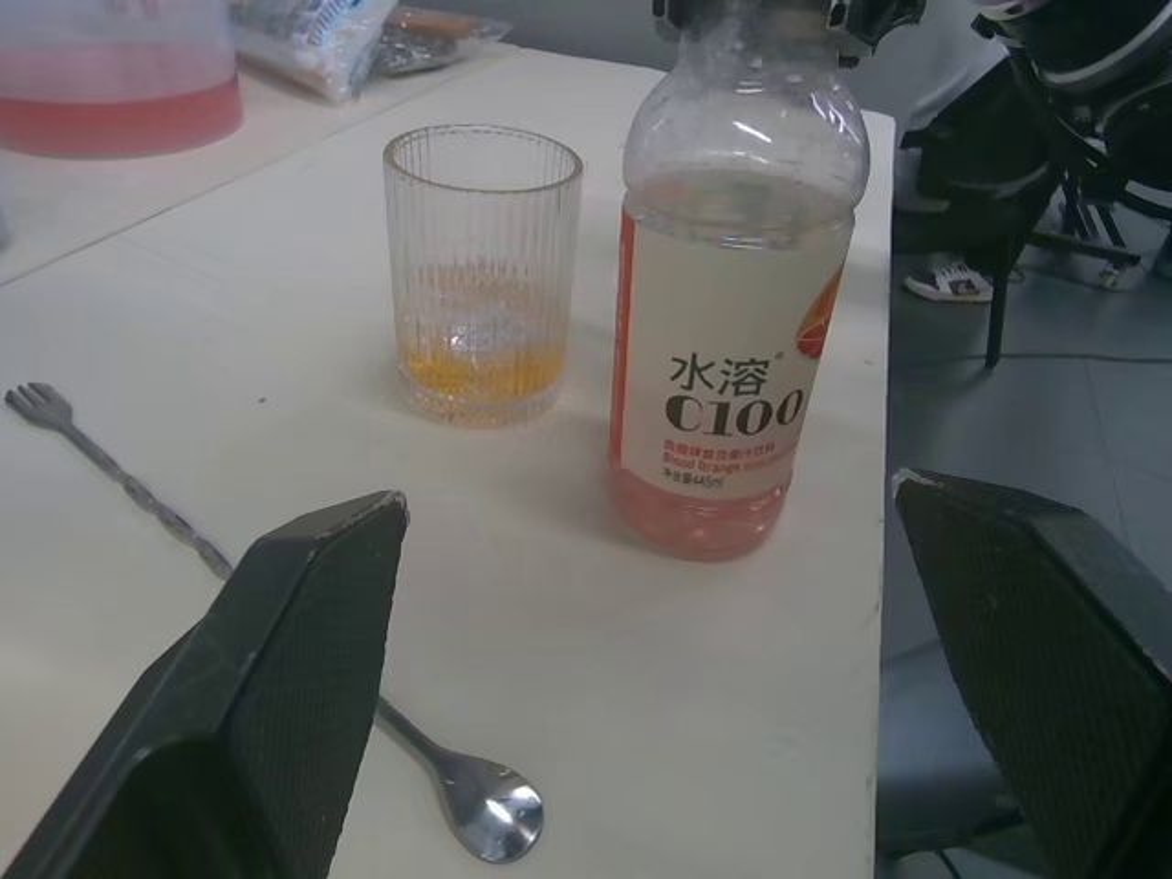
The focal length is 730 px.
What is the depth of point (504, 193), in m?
0.23
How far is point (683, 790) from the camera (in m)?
0.18
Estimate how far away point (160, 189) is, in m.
0.42
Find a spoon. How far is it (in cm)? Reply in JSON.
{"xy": [495, 810], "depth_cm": 16.9}
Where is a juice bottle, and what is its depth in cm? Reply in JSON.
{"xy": [746, 145], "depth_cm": 17.3}
